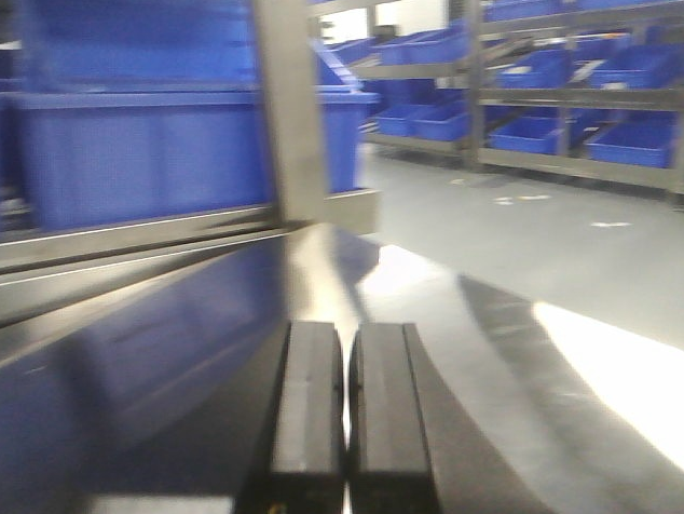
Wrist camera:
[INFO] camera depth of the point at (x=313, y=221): 0.726 m.
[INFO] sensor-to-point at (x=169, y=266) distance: 0.615 m.
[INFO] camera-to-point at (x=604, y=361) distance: 0.379 m.
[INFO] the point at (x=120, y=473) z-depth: 0.084 m.
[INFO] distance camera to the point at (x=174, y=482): 0.064 m.
